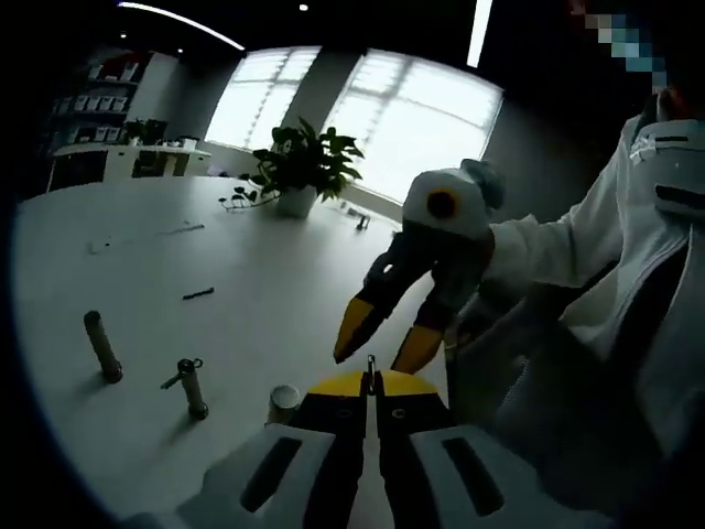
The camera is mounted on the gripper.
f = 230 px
[request] What's the z-distance of the spot at pixel (508,405) from the camera?
[reply] 214 mm
[request] Measure the straight-line distance from the spot at pixel (548,328) to the spot at pixel (452,213).
[reply] 221 mm
[request] Please report the distance between the lens and the spot at pixel (413,222).
[reply] 198 mm
[request] What depth does the camera see the spot at pixel (238,362) at?
[reply] 202 mm
